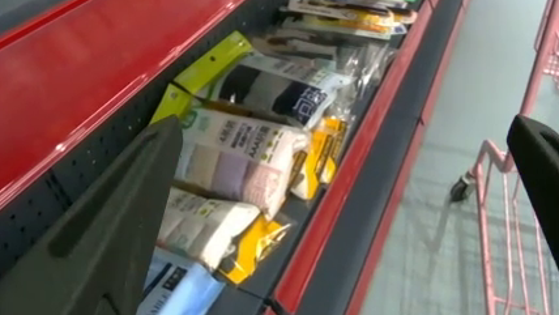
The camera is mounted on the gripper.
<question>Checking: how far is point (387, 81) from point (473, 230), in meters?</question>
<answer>0.588 m</answer>
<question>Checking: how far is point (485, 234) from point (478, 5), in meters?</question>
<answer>1.336 m</answer>
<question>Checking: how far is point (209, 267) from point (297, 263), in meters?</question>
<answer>0.113 m</answer>
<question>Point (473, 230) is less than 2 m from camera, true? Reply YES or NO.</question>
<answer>YES</answer>
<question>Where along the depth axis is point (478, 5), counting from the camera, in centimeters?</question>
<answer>191.1 cm</answer>
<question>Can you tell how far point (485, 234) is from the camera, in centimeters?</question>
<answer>100.6 cm</answer>
